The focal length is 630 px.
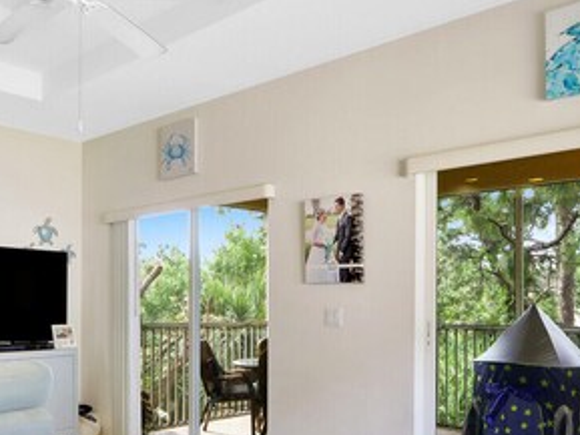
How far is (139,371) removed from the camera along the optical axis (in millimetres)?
5204

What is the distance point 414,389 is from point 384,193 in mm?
1102

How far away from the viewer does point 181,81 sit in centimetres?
428

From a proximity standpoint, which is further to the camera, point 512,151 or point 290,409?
point 290,409

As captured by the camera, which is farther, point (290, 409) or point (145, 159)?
point (145, 159)

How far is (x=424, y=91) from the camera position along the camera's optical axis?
11.4 ft

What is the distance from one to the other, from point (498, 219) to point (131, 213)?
303 centimetres

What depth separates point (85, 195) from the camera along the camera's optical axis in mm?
5732

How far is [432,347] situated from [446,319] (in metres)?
0.17

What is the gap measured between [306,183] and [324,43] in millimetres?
832

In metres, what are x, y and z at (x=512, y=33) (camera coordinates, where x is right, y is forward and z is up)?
(1.08, 3.17, 0.88)

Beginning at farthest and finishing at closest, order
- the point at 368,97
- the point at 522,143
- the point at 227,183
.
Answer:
the point at 227,183 → the point at 368,97 → the point at 522,143

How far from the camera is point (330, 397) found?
3713 mm

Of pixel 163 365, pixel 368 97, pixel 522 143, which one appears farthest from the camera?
pixel 163 365

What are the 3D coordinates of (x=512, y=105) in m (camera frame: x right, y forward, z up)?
(1.08, 3.15, 0.54)

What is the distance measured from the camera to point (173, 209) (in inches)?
192

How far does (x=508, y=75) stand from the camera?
10.4ft

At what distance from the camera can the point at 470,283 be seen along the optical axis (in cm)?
338

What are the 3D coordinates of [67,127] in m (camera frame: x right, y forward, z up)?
(-1.86, 5.36, 0.74)

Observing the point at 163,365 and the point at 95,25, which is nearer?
the point at 95,25

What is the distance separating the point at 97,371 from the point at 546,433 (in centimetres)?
377

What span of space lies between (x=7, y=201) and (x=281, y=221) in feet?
8.42

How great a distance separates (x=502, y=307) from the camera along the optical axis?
10.7 ft
